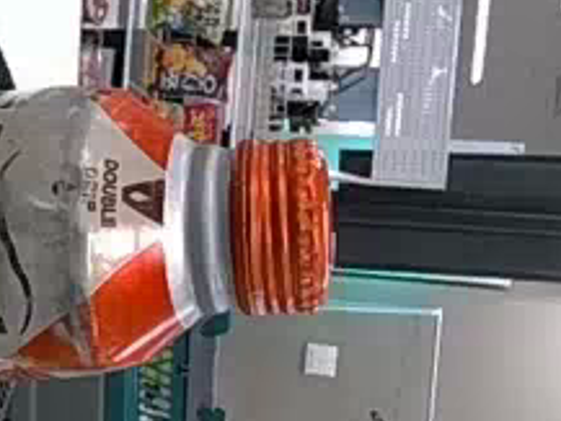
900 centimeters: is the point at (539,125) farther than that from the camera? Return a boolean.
false
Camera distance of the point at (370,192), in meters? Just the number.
1.544
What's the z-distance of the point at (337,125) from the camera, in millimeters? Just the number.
9275
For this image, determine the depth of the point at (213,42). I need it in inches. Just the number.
61.9
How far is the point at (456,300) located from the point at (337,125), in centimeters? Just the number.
724.1
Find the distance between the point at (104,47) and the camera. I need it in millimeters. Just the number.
1741
